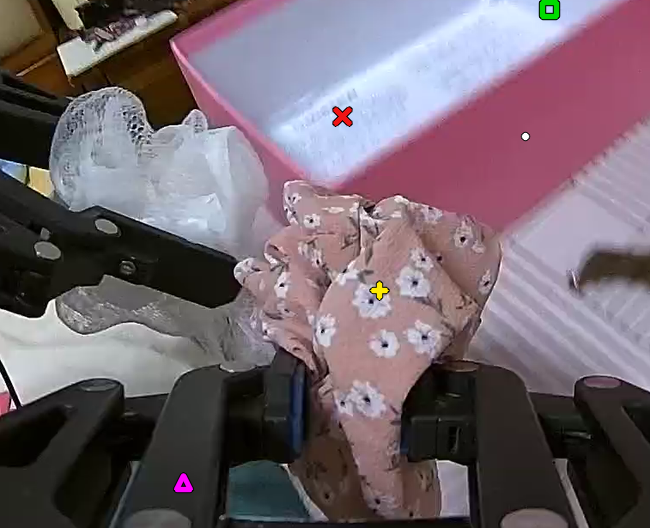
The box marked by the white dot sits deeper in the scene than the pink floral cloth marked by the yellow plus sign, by 21.8 centimetres.
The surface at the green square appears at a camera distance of 46.5 centimetres.
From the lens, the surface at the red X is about 47.2 centimetres away.
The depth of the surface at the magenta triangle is 6.9 centimetres.
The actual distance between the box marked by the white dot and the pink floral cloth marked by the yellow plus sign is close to 24.9 centimetres.
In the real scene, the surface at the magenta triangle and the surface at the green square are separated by 49.8 centimetres, point to point.
